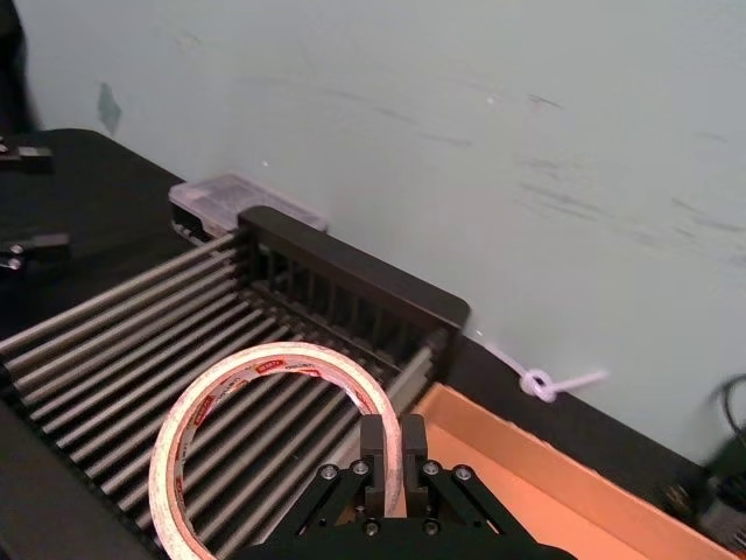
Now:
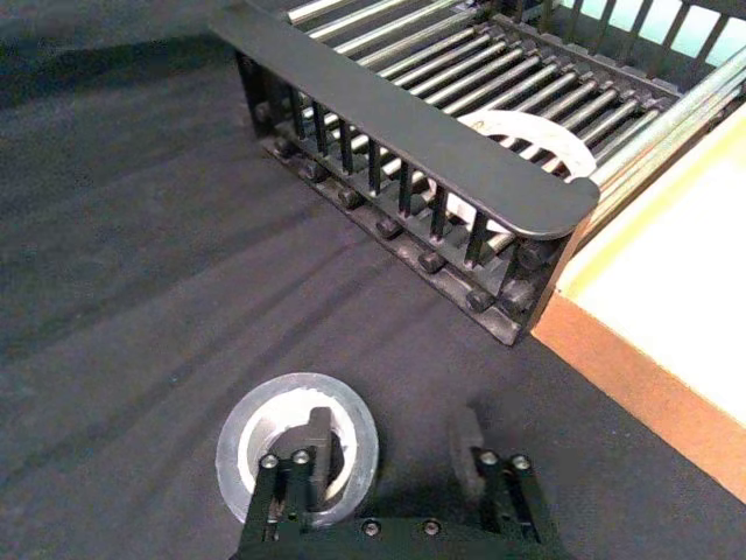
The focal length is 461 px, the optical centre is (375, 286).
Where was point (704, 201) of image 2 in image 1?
hidden
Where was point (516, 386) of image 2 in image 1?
out of view
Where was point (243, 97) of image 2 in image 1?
out of view
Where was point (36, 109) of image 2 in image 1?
out of view
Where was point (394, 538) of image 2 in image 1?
on the gripper
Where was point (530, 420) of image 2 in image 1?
out of view
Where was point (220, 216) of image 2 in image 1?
out of view
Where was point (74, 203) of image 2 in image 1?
out of view
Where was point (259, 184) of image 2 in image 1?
out of view
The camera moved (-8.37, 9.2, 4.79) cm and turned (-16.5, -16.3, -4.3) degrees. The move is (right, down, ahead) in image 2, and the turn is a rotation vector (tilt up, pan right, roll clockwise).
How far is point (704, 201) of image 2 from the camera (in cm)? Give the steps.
Same point in image 1: hidden, so can't triangulate
Depth by eye ≈ 26.9 cm
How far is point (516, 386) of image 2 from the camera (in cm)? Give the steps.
Same point in image 1: out of view, so can't triangulate
Depth by eye ≈ 20.5 cm
